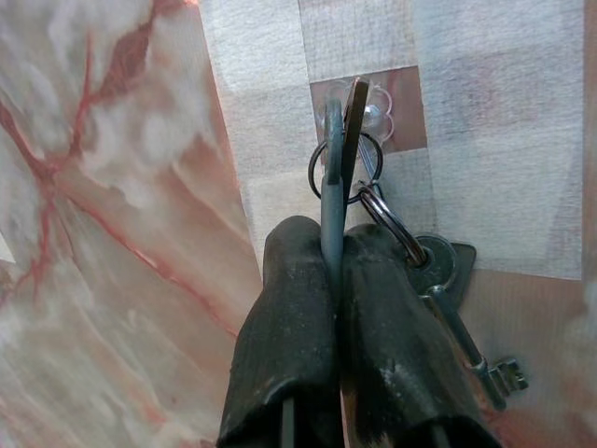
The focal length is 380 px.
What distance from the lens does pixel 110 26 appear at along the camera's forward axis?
5.32 inches

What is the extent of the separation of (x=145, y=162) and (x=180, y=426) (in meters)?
0.161

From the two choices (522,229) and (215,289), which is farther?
(215,289)

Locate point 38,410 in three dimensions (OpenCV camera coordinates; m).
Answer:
(-0.226, 0.162, 0.327)

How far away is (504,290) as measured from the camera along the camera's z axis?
0.107m

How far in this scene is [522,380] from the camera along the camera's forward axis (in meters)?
0.114

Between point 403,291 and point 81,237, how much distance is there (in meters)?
0.182

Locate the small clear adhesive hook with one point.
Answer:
(376, 110)

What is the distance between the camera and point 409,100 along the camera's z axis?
3.94 inches

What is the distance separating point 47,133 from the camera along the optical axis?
6.88 inches

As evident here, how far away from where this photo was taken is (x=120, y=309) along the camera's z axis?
0.667 feet

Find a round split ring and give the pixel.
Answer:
[400, 231]

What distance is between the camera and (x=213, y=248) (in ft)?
0.509

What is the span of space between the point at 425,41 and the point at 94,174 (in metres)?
0.148

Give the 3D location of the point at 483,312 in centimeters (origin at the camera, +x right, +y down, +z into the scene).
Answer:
(5.5, 2.6, 11.2)

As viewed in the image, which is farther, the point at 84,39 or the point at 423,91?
the point at 84,39

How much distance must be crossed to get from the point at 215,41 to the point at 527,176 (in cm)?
9.9

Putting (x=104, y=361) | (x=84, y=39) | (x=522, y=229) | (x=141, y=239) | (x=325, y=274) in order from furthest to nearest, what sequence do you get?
(x=104, y=361) > (x=141, y=239) > (x=84, y=39) > (x=522, y=229) > (x=325, y=274)

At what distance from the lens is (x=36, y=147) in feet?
0.598
